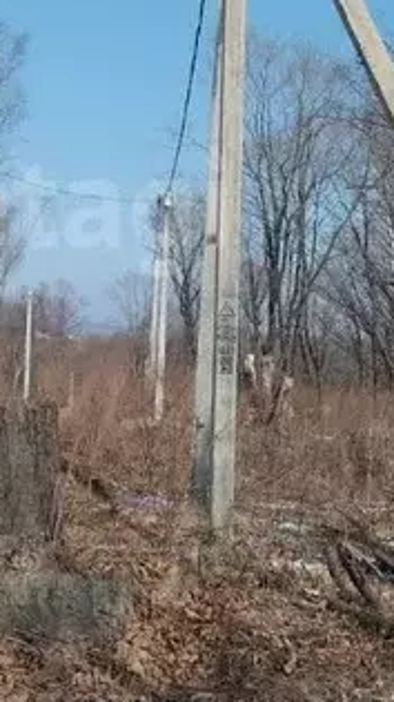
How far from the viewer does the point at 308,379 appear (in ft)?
96.5

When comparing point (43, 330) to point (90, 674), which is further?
point (43, 330)

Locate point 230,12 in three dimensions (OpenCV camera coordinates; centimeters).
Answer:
(21, -209, 787)

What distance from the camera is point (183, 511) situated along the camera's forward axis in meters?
8.29

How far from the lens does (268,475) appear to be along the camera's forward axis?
1193cm

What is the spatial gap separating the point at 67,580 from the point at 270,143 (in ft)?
144

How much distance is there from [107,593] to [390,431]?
32.8ft

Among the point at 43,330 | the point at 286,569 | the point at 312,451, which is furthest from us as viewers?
the point at 43,330

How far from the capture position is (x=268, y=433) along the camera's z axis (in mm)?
15398

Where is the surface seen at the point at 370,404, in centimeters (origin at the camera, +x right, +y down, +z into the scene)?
(247, 74, 1895)

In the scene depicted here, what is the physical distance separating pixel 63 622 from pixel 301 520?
3728mm

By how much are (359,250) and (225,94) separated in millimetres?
37984

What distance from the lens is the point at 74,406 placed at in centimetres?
1530

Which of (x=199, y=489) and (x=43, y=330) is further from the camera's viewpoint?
(x=43, y=330)

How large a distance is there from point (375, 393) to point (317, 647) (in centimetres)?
1548

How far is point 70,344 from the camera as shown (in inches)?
1142

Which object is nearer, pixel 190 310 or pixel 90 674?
pixel 90 674

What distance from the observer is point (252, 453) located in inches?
518

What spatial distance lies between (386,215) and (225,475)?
85.9ft

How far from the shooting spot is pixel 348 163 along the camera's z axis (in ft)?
154

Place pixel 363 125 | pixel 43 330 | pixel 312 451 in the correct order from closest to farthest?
1. pixel 312 451
2. pixel 363 125
3. pixel 43 330

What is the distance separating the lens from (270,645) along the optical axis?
6161 millimetres

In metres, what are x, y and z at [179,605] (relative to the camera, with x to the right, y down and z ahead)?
(-0.10, 1.25, 6.58)
